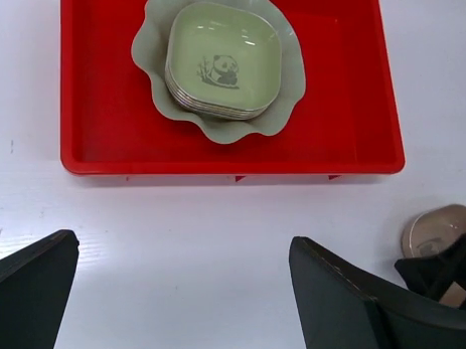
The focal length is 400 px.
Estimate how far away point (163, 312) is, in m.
0.48
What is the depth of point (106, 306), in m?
0.47
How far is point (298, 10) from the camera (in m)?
0.60
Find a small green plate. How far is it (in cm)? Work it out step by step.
Pixel: (224, 52)
Endpoints: (169, 45), (279, 67)
Size in pixels = √((279 − 169)² + (67 − 45)²) = 112 px
Real size ≈ 14.6 cm
Distance = focal length × real size ÷ size in pixels = 400 × 14.6 ÷ 112 = 52.1 cm
